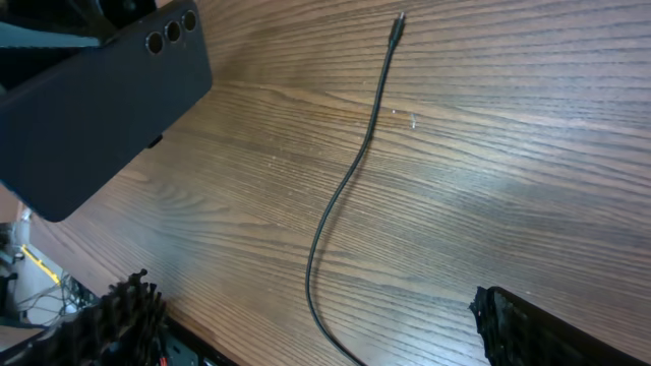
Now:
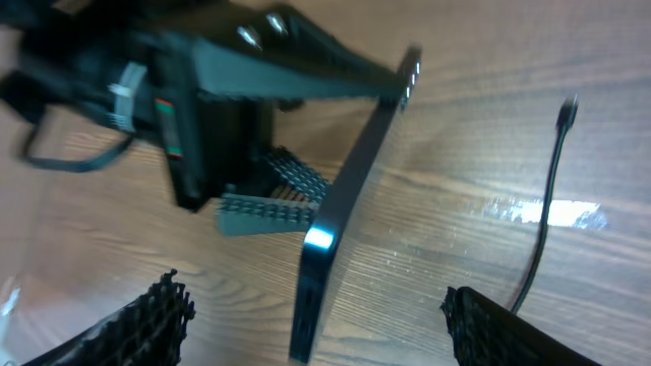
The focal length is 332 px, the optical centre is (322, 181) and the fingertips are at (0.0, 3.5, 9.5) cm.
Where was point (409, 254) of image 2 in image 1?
[283, 158]
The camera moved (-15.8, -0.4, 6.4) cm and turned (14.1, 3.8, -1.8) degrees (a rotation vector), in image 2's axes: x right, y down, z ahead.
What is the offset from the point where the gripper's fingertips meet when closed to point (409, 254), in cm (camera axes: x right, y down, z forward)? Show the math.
Match in image 1: (283, 158)
Lens distortion: small
With the camera's turn undone = (283, 158) rotated by (-14.1, -3.8, 1.8) degrees = (259, 239)
Parallax in x = 259 - 409 = -150 px
Pixels from centre = 259 - 322 = -63 px
Depth = (focal length × move right - pixels from centre × move ahead) / parallax = (332 × (-15.8) - (-63) × 6.4) / (-150) = (-5245.6 - (-403.2)) / (-150) = -4842.4 / (-150) = 32.3 cm
Right of the camera = (x - centre x) × depth / focal length = (409 - 322) × 32.3 / 332 = 8.5 cm
Down from the camera = (y - centre y) × depth / focal length = (254 - 181) × 32.3 / 332 = 7.1 cm
Offset = (right, down, depth) - fingertips = (8.5, 7.1, 32.3) - (0.0, 3.5, 9.5) = (8.5, 3.6, 22.8) cm
Would the fingertips close on that exact spot? no
